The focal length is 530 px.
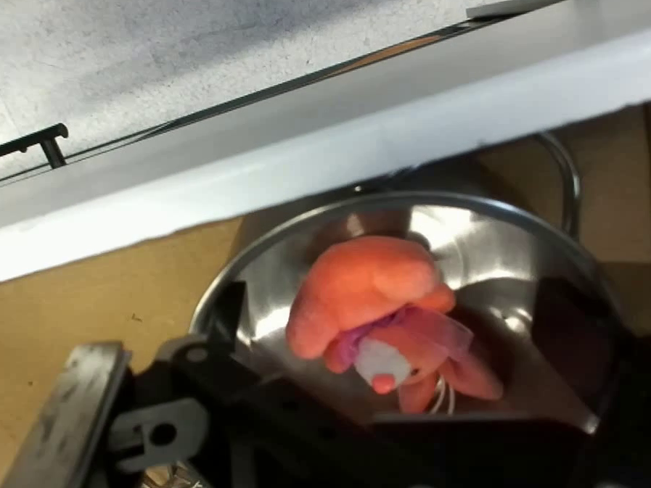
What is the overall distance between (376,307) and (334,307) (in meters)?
0.013

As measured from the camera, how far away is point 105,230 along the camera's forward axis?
0.122 meters

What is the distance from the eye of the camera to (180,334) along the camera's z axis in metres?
0.222

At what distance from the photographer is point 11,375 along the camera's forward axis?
0.779 ft

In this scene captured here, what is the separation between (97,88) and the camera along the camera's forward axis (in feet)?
2.302

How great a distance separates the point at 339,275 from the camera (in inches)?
6.63

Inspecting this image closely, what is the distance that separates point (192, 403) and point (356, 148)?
0.061m

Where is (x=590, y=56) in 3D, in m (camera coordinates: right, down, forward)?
(0.051, -0.036, 0.104)

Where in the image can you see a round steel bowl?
(494, 204)

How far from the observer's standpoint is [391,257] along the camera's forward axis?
0.164 metres

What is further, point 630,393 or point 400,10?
point 400,10

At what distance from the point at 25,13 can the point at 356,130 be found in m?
0.736

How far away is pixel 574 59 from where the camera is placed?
0.344ft

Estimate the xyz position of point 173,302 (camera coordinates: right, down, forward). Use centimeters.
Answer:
(-6.2, 2.4, 21.5)

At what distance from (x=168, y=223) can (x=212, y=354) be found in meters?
0.032

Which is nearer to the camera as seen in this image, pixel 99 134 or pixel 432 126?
pixel 432 126

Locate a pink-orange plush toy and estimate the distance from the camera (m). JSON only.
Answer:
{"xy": [365, 291], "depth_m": 0.166}

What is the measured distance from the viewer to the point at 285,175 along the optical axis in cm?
11.6

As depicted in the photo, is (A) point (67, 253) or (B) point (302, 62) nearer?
(A) point (67, 253)
